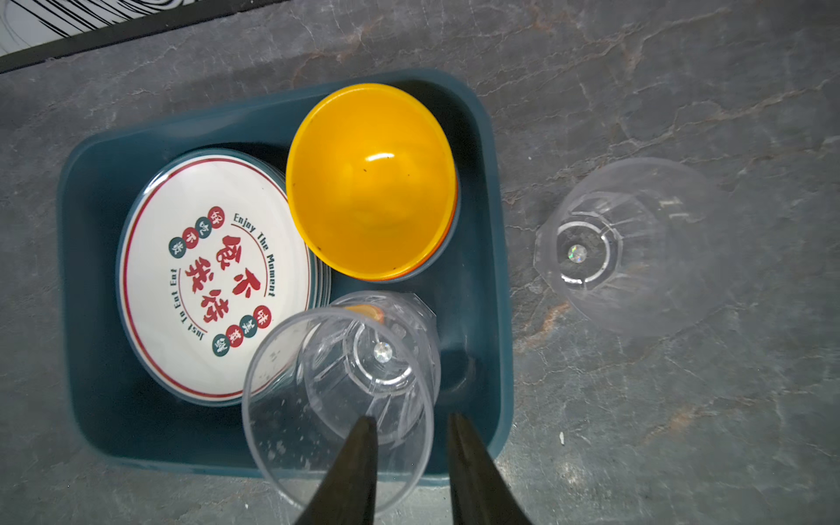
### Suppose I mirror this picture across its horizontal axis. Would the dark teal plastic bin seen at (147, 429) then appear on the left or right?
Left

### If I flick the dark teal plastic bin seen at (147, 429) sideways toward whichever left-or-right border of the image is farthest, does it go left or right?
Right

